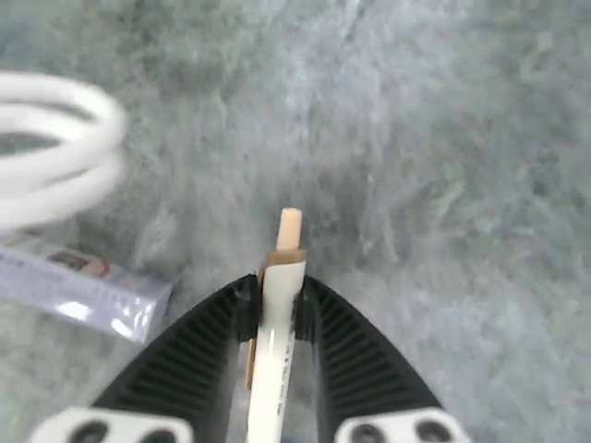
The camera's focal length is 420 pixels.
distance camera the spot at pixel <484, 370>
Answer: 14 centimetres.
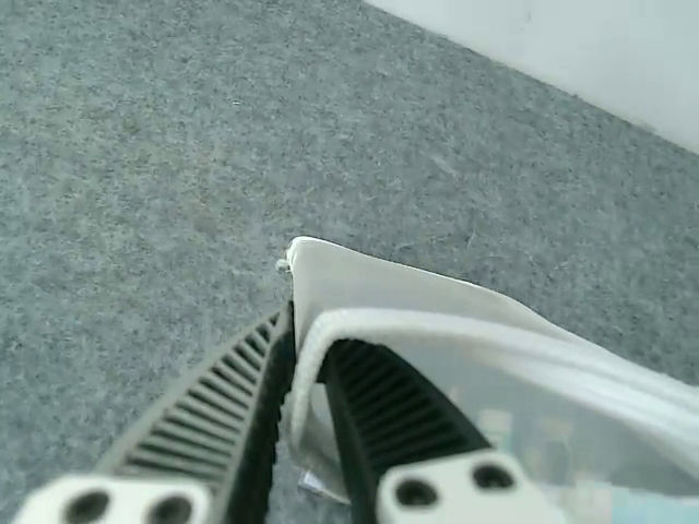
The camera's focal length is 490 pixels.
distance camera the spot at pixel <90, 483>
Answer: 7 centimetres.
